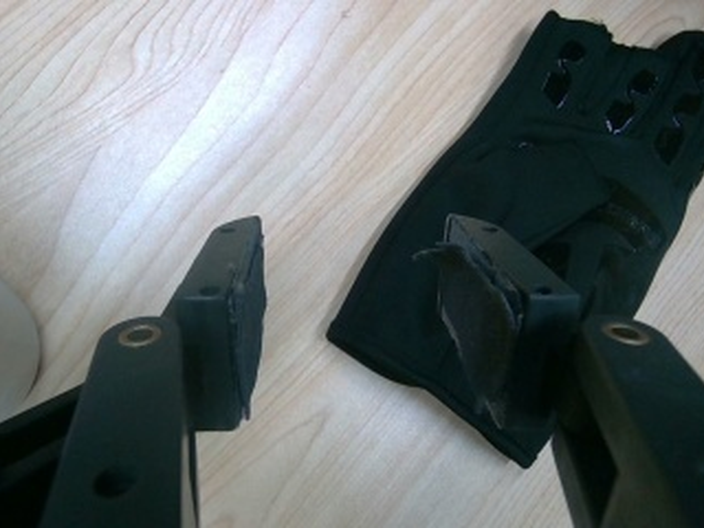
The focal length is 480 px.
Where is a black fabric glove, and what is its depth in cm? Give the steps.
Pixel: (575, 163)
Endpoints: (453, 143), (653, 276)
Size in pixels = sqrt((653 - 453)**2 + (276 - 143)**2) = 240 px
Real size ~ 9.7 cm
Depth = focal length * real size / size in pixels = 480 * 9.7 / 240 = 19.4 cm
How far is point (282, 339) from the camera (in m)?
0.182
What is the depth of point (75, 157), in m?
0.185
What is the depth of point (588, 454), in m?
0.069
